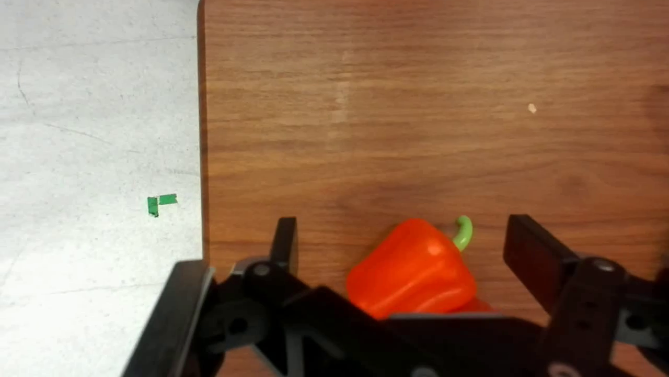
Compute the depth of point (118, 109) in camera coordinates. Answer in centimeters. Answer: Around 90.7 centimeters.
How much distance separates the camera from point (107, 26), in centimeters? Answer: The camera is 90.5 centimeters from point (107, 26).
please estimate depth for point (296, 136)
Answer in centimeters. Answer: 21.6 centimeters, roughly.
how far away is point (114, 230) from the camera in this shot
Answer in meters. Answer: 0.904 meters.
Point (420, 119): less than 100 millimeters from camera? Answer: no
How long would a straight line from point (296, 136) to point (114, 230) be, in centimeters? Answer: The distance is about 85.7 centimeters.
